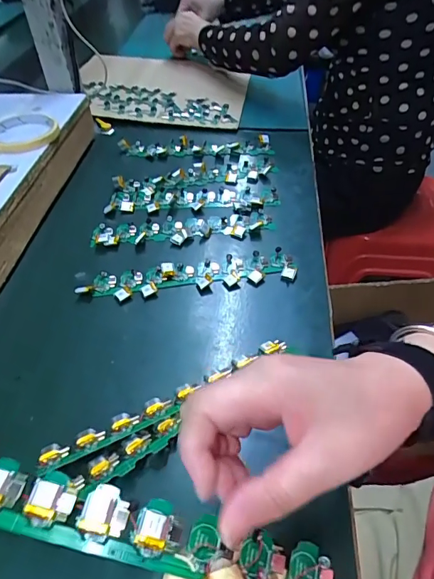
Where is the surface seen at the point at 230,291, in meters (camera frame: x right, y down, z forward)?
(0.014, 0.003, 0.456)

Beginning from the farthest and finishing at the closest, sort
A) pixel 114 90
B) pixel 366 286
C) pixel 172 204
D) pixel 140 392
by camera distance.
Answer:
pixel 114 90 → pixel 366 286 → pixel 172 204 → pixel 140 392

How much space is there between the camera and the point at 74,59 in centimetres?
64.5

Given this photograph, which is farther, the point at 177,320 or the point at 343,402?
the point at 177,320

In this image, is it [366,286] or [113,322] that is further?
[366,286]

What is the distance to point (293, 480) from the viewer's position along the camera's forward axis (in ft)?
0.677

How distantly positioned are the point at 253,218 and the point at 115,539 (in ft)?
1.317

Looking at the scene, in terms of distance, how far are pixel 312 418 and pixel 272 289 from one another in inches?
10.08

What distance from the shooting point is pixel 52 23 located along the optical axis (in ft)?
1.999

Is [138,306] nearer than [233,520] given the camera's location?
No

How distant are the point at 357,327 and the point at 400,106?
391 mm

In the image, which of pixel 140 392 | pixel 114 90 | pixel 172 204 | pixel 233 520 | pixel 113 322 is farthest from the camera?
pixel 114 90

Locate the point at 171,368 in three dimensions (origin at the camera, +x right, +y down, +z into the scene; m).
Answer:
(-0.042, 0.071, 0.389)

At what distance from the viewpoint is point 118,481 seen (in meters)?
0.308

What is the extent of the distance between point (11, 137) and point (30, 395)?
0.372 m

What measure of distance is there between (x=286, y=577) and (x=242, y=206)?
42.0cm

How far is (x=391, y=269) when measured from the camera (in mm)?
935

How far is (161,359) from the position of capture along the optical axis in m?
0.397

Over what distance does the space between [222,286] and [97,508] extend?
0.279 metres

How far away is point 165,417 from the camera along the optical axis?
1.123ft

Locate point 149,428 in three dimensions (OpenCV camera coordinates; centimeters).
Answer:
(-5.3, 10.9, 33.7)

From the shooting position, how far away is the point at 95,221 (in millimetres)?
548

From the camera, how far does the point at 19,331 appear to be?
0.421m
